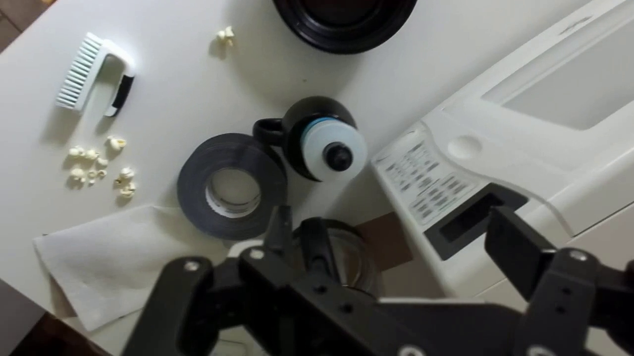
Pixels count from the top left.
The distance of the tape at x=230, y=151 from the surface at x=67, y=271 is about 35.8 cm.
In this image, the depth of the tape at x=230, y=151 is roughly 49.2 cm.
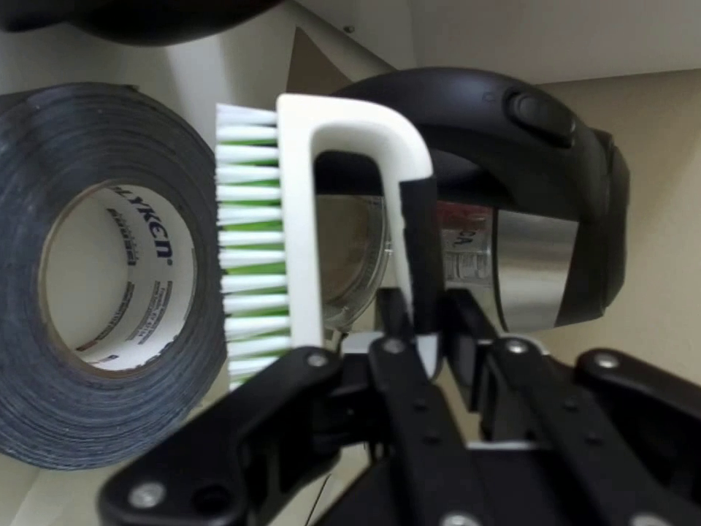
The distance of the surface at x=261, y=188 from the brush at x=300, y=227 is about 1.6 cm.
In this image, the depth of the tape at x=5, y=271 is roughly 17.2 cm.
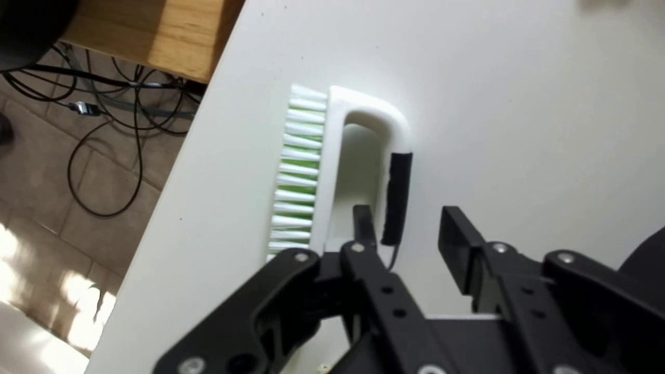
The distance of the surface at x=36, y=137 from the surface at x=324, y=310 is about 134.0 cm.
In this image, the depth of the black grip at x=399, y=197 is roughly 19.1 cm.
